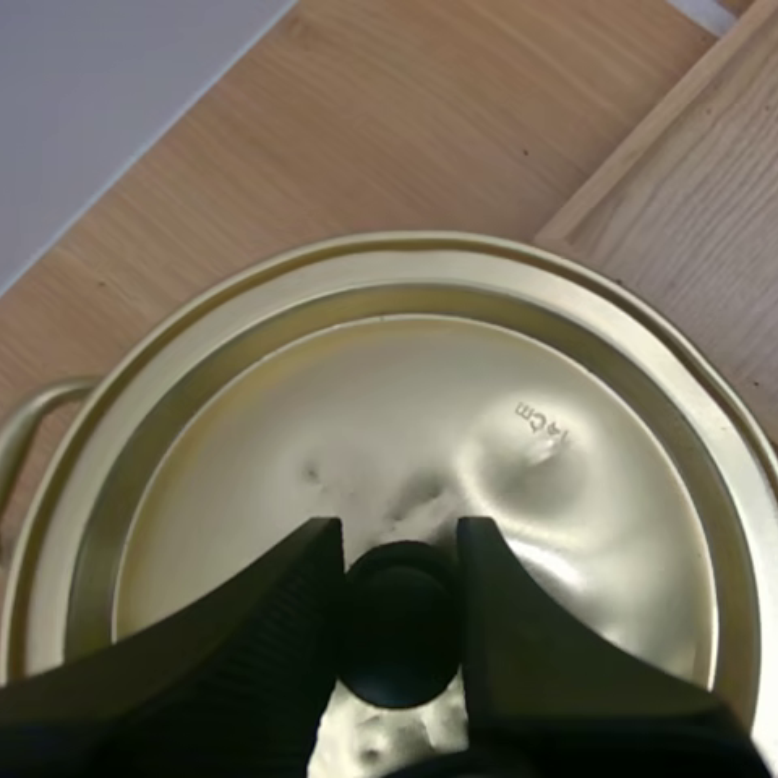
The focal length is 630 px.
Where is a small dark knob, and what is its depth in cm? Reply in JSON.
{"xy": [401, 634], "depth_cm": 11.6}
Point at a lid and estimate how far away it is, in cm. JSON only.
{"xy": [427, 440], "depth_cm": 14.6}
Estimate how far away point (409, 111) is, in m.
0.25
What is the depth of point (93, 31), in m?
0.26
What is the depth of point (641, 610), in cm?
14.1
